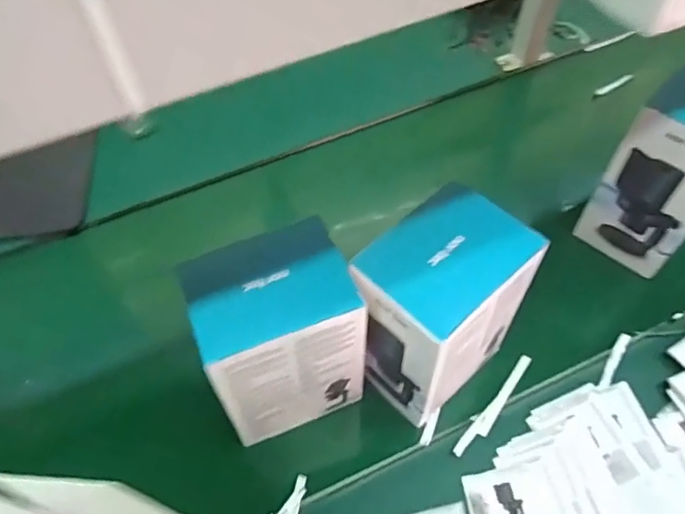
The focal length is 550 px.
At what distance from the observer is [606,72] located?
3.937 ft

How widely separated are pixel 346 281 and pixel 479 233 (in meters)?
0.132

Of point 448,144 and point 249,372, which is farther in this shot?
point 448,144

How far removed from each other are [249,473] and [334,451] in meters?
0.122

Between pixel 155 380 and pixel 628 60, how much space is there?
1102 mm

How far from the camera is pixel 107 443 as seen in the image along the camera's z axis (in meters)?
0.698

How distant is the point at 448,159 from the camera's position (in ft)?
4.263

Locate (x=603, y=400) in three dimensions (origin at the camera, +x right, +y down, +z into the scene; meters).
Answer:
(0.289, 0.159, 0.627)

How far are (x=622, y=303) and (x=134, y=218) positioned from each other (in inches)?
31.62

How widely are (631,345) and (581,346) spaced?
0.839ft

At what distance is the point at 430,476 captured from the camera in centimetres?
62.3

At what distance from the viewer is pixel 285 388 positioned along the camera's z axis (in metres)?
0.552

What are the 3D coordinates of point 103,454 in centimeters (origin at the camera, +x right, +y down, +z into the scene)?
(-30.7, 25.2, 69.4)

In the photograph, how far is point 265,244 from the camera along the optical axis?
515mm

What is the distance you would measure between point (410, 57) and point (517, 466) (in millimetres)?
818

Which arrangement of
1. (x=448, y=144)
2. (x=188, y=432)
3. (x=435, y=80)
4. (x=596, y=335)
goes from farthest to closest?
(x=448, y=144)
(x=435, y=80)
(x=596, y=335)
(x=188, y=432)

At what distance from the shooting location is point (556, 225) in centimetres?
92.9

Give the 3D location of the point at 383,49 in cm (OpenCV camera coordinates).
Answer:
(8.2, -42.2, 113.1)

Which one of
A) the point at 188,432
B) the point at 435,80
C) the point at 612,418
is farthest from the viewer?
the point at 435,80

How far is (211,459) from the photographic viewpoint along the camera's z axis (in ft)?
2.436

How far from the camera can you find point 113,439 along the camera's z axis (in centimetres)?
70.2

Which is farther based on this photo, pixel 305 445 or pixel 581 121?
pixel 581 121

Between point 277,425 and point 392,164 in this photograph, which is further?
point 392,164
